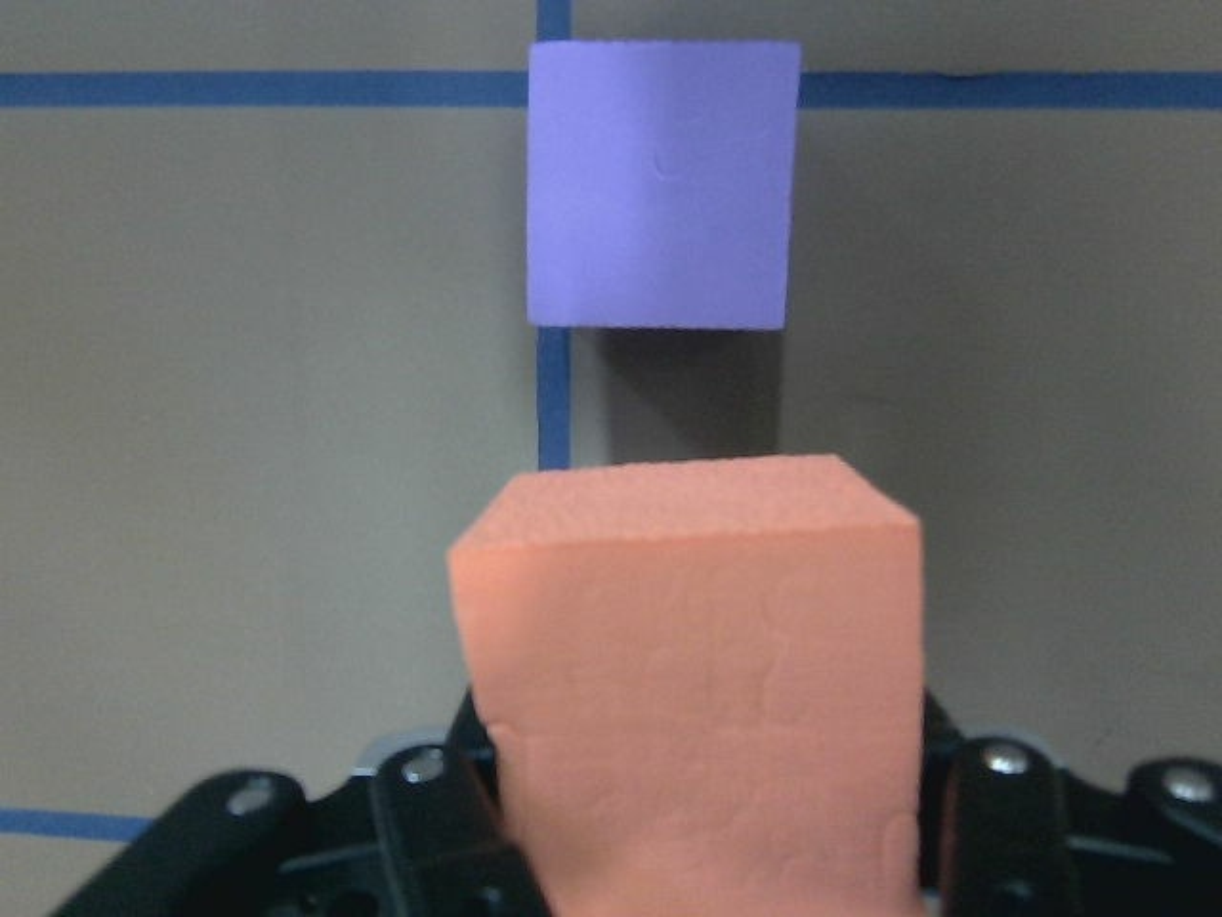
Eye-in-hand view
**0.1 metres of clearance, enough for the purple cube @ (663, 186)?
A: No
B: Yes**
B

**Compare the purple cube @ (663, 186) with the orange cube @ (697, 669): which one is closer to the camera?
A: the purple cube
B: the orange cube**
B

**Next, the distance between the orange cube @ (697, 669) and the purple cube @ (663, 186).
A: 0.07 metres
B: 0.13 metres**
B

